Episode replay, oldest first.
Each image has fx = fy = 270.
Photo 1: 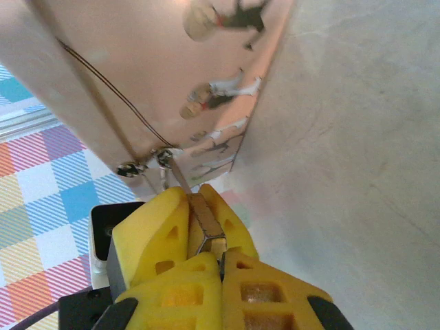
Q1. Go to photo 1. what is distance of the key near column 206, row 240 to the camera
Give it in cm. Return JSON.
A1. {"answer_cm": 9.4}

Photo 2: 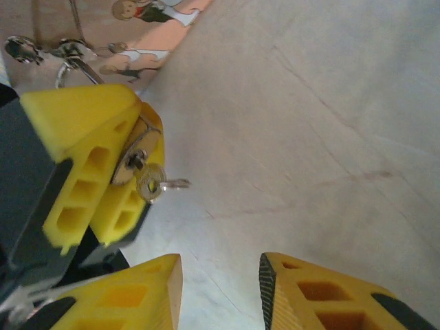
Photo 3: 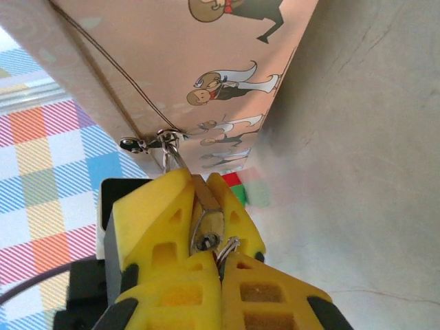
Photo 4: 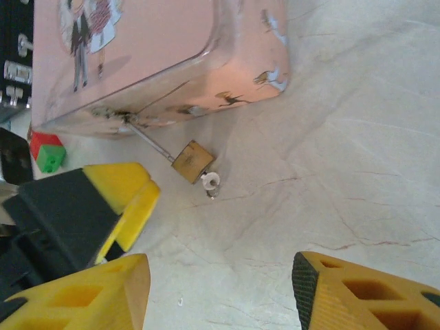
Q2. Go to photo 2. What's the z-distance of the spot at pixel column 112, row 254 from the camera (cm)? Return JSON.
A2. {"answer_cm": 13.4}

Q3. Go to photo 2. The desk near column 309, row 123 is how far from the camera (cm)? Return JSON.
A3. {"answer_cm": 9.1}

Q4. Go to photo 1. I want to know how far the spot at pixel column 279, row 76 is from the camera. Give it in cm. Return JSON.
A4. {"answer_cm": 11.4}

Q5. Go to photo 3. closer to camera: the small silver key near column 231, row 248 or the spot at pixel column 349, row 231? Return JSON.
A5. {"answer": "small silver key near column 231, row 248"}

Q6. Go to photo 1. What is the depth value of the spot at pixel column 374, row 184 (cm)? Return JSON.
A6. {"answer_cm": 8.3}

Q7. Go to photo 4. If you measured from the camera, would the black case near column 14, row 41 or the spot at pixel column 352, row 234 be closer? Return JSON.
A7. {"answer": "spot at pixel column 352, row 234"}

